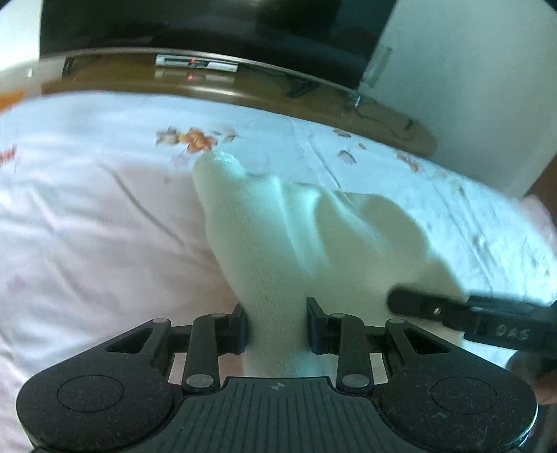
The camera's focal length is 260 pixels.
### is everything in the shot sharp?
no, parts are blurry

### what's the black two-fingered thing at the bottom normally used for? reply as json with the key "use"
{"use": "gripping and picking things up"}

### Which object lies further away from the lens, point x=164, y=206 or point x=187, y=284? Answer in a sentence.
My answer is point x=164, y=206.

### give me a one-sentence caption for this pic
a black gripper pinches up a fold of pale fabric over a light, patterned sheet.

